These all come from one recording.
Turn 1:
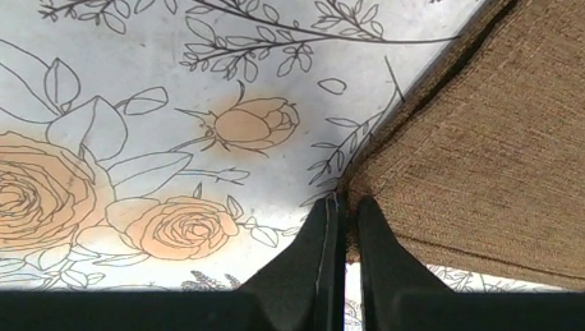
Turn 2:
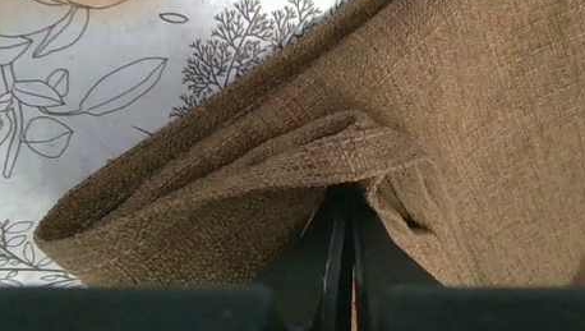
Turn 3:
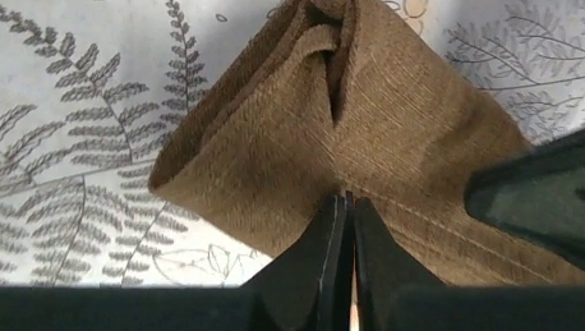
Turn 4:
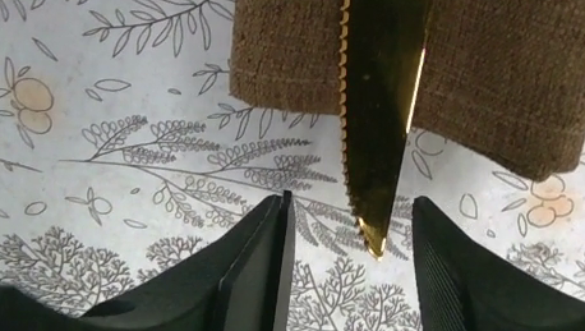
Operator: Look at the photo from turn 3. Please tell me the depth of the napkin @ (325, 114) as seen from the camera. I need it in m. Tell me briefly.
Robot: It's roughly 0.149 m from the lens.
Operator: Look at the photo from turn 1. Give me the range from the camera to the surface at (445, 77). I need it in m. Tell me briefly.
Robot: Close to 0.127 m.
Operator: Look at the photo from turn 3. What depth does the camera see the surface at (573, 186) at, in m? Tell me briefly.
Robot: Looks like 0.149 m.
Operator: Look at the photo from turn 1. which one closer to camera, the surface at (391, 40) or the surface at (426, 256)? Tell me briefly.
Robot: It looks like the surface at (391, 40) is nearer.
